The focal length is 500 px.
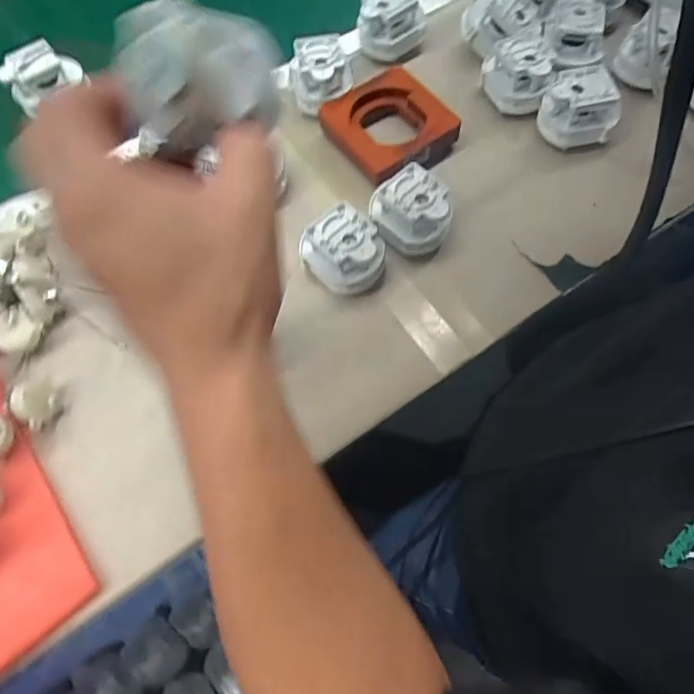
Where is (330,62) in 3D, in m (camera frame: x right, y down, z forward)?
(-0.014, -0.264, 0.476)

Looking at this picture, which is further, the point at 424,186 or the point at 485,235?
the point at 485,235

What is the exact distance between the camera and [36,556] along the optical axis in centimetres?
35.0

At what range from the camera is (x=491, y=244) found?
1.471 ft

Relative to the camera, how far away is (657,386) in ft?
0.90

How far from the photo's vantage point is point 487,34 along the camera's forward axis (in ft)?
1.59

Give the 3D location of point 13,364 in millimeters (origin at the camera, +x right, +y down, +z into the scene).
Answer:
(-264, 14, 406)

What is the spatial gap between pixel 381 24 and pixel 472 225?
22.8 centimetres

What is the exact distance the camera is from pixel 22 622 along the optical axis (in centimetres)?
33.1

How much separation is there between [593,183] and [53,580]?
1.759ft

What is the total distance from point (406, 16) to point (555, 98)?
174 millimetres

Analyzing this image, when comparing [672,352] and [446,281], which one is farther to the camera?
[446,281]

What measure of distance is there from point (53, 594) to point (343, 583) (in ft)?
0.76

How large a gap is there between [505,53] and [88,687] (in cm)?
77.8

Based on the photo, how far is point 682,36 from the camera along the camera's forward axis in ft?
1.05

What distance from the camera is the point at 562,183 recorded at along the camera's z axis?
1.504 feet

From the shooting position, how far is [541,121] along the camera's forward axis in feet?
1.55

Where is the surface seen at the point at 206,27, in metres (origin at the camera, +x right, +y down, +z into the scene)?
(-0.058, -0.132, 0.215)

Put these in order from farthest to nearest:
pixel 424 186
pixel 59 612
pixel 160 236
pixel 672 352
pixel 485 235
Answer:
pixel 485 235 > pixel 424 186 > pixel 59 612 > pixel 672 352 > pixel 160 236

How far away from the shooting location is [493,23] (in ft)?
1.58

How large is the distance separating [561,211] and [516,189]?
0.05m

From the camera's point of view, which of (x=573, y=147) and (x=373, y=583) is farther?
(x=573, y=147)

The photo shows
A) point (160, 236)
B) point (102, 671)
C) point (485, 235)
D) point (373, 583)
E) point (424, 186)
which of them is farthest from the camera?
point (102, 671)
